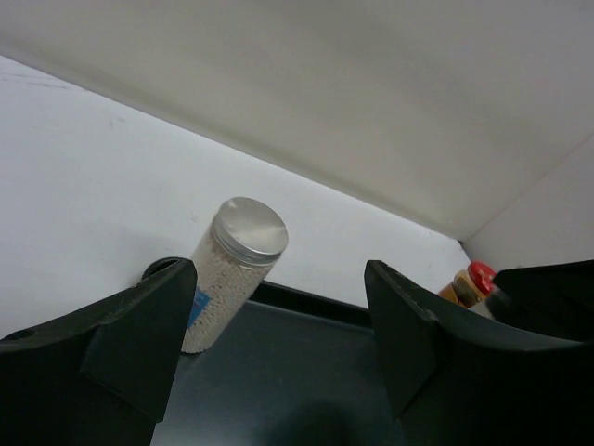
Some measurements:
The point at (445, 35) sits 0.579 metres from the camera.
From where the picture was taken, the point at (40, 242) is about 0.334 metres away.
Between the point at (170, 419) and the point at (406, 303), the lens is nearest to the point at (406, 303).
